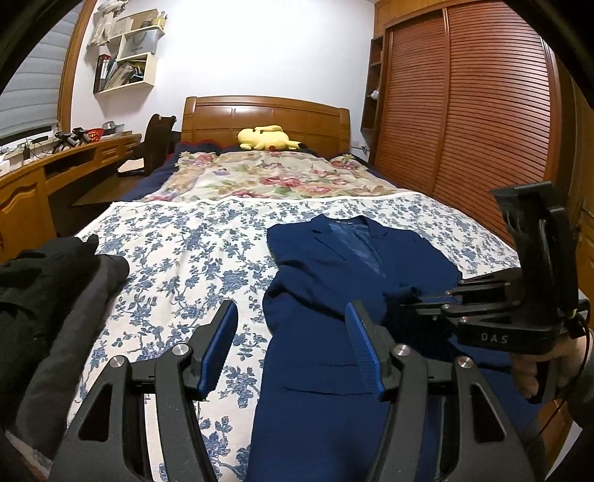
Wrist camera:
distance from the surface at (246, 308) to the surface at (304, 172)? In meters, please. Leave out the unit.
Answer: 1.126
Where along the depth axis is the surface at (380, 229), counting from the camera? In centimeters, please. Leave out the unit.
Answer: 59.0
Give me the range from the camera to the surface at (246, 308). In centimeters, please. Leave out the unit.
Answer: 31.8
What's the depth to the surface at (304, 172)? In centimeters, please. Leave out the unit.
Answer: 129.6
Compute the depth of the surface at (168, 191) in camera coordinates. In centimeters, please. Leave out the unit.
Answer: 74.6
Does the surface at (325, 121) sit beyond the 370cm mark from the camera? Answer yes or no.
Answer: No
